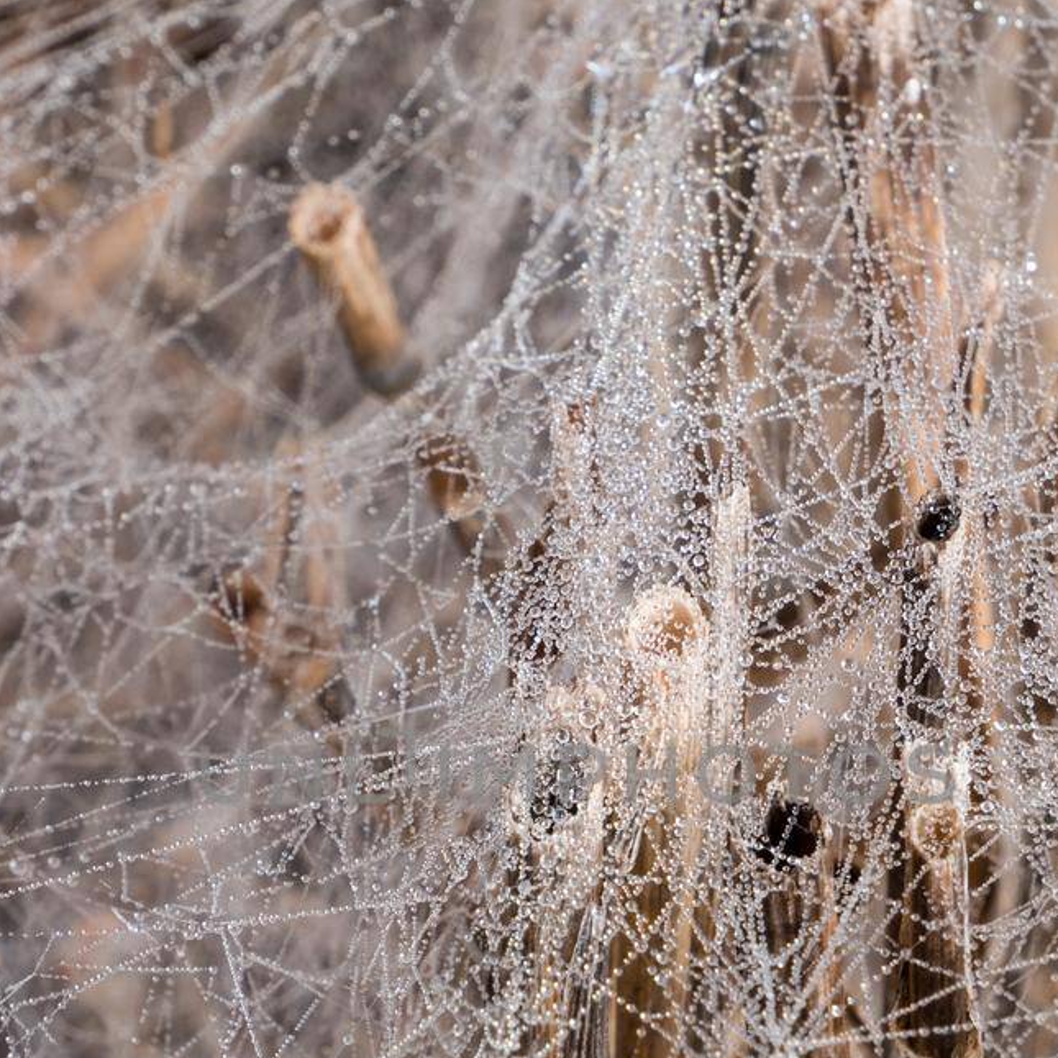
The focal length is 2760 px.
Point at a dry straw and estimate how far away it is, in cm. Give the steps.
Pixel: (355, 284)
Edge pixels: (312, 184), (399, 392)
Span in the image = sqrt((399 - 312)^2 + (392 - 184)^2) = 225 px
True span ≈ 1.7 cm
Distance = focal length * true span / span in the image = 2760 * 1.7 / 225 = 20.9 cm
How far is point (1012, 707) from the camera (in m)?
0.167
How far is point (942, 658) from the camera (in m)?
0.162
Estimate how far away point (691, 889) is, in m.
0.159
